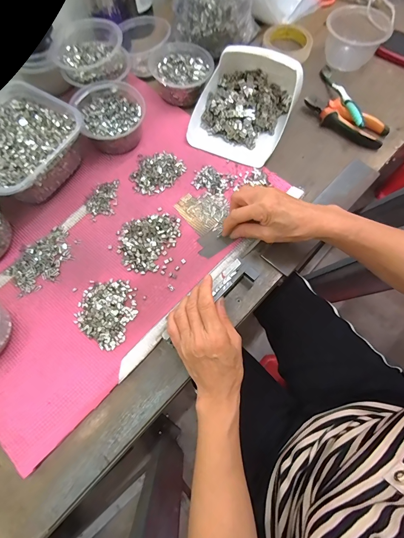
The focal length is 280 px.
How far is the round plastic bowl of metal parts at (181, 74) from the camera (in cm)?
51.3
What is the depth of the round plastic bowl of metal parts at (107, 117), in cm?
46.5
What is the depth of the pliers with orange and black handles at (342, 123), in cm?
49.4
